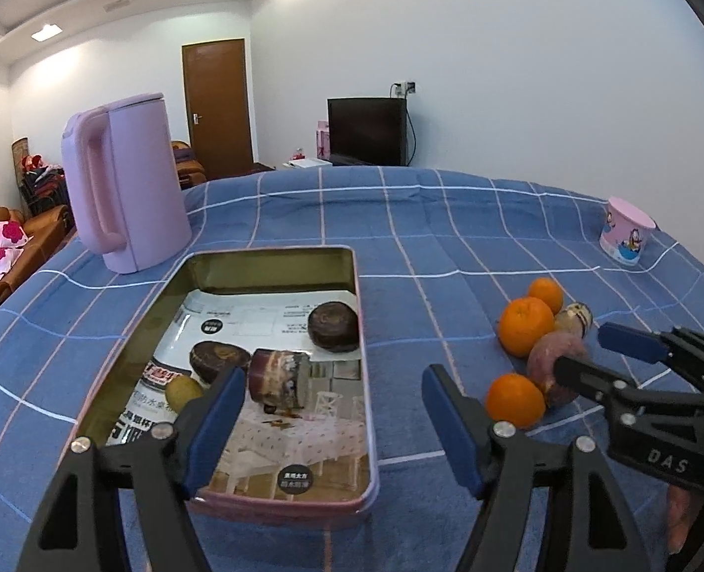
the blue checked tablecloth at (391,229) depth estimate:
38.6 centimetres
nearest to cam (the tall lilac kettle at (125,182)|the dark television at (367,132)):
The tall lilac kettle
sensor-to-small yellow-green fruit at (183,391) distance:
14.9 centimetres
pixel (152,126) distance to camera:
26.1 centimetres
